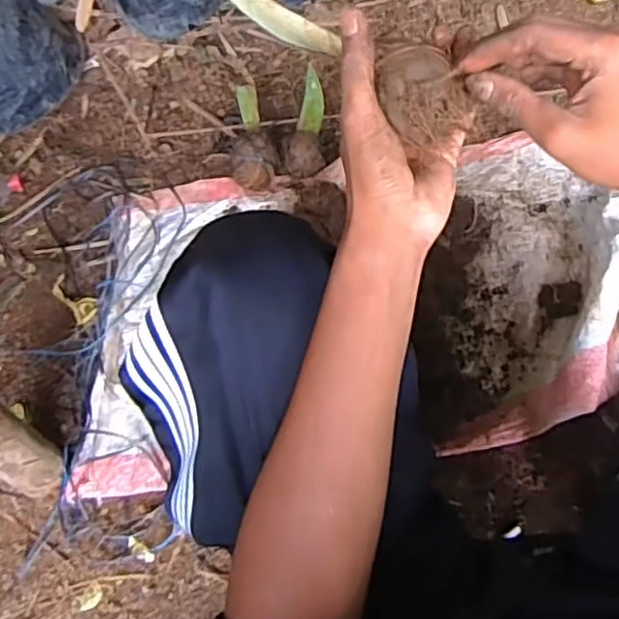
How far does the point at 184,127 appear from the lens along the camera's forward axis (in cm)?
124.4

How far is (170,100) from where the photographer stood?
1294 mm

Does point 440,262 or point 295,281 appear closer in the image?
point 295,281

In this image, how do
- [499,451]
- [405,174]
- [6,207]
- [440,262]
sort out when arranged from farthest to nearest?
1. [6,207]
2. [440,262]
3. [499,451]
4. [405,174]

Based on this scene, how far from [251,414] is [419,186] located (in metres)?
0.173

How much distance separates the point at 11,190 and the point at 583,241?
3.407ft

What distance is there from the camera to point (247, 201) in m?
1.105

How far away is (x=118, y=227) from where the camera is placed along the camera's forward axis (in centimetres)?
113.1

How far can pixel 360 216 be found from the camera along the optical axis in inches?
14.51

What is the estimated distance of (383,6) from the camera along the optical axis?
4.305 ft

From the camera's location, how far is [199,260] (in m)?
0.413

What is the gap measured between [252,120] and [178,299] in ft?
2.487

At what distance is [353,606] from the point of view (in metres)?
0.376

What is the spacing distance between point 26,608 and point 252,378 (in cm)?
64.1

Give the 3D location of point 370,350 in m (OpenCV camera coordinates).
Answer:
(0.035, 0.021, 0.373)

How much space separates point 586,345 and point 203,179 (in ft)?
2.289

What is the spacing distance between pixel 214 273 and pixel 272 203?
70.9cm

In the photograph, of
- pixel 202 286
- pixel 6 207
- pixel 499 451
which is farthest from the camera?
pixel 6 207

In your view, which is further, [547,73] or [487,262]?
[487,262]

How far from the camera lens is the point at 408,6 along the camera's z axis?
1.289 m

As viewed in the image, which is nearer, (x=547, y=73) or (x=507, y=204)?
(x=547, y=73)

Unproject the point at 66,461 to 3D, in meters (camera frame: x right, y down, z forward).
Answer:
(-0.326, 0.198, 0.920)

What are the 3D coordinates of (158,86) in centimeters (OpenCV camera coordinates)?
(-31.1, -46.5, 130.6)
